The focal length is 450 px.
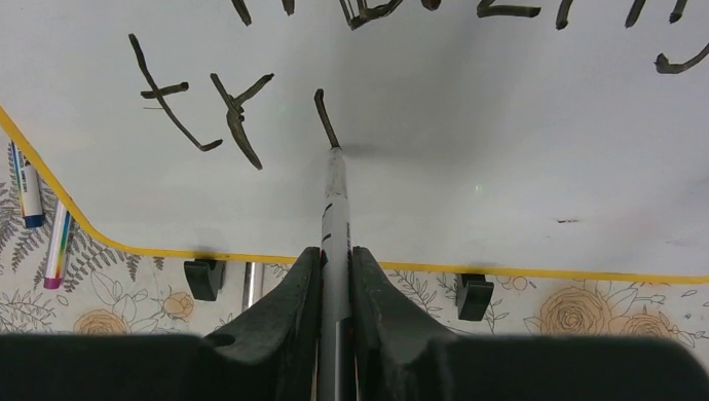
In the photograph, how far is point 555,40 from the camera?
143 mm

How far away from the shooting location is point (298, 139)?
0.182 meters

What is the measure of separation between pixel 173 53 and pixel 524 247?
0.600ft

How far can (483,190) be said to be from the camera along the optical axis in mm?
198

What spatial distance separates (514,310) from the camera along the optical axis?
10.56 inches

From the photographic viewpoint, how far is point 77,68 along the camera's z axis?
162 millimetres

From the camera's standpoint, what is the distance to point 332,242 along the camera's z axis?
0.140 m

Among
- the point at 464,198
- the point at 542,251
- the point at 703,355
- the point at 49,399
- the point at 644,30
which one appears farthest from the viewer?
the point at 703,355

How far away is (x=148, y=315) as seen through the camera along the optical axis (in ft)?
0.909

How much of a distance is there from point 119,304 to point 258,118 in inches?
7.16

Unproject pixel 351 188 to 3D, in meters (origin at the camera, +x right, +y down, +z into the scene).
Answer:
(-0.001, -0.005, 0.202)

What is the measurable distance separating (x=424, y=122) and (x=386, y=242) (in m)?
0.080

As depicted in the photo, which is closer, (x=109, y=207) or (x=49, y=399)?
(x=49, y=399)

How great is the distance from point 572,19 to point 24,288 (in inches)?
13.21

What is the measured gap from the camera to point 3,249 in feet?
0.917

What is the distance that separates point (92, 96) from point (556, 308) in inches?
10.44

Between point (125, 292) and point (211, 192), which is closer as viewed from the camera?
point (211, 192)

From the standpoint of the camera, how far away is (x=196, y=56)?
155 millimetres

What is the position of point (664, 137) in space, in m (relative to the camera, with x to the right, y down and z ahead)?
(0.116, -0.024, 0.169)

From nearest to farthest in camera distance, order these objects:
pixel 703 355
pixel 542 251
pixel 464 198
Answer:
pixel 464 198 → pixel 542 251 → pixel 703 355

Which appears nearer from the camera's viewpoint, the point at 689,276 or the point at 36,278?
the point at 689,276

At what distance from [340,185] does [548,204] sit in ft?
0.326

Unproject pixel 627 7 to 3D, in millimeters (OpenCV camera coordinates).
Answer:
(81, -57, 134)
